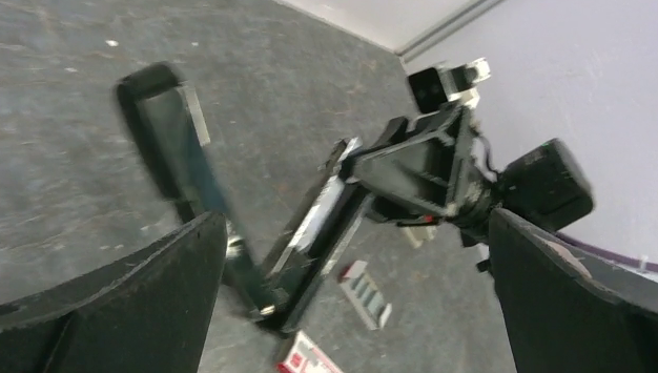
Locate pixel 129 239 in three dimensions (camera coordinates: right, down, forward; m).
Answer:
(-0.154, 0.040, 0.366)

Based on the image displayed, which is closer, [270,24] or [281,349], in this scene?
[281,349]

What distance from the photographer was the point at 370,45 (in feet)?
2.804

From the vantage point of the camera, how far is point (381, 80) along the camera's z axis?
2.711 feet

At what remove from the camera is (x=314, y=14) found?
741 millimetres

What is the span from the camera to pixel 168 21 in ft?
1.599

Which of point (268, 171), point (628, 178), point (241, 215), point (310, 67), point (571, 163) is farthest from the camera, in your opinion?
point (628, 178)

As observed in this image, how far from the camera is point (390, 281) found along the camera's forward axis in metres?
0.598

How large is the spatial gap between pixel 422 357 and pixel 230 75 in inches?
16.56

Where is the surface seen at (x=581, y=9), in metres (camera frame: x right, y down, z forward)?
(0.456, -0.318, 0.770)

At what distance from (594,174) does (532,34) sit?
28.7 cm

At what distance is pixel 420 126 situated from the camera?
0.396 metres

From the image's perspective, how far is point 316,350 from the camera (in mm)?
439

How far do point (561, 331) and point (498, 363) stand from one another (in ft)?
2.365

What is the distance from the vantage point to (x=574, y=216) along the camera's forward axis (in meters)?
0.391

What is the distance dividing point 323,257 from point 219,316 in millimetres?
116

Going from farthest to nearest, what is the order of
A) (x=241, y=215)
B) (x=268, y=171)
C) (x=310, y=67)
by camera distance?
(x=310, y=67) > (x=268, y=171) > (x=241, y=215)

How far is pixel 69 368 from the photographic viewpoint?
0.073m

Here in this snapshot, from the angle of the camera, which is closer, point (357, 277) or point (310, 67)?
point (357, 277)

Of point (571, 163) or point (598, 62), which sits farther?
point (598, 62)

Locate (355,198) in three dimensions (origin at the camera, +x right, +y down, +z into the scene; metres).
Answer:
(0.021, 0.008, 0.341)

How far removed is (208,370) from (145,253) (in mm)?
297

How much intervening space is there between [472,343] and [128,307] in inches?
27.18
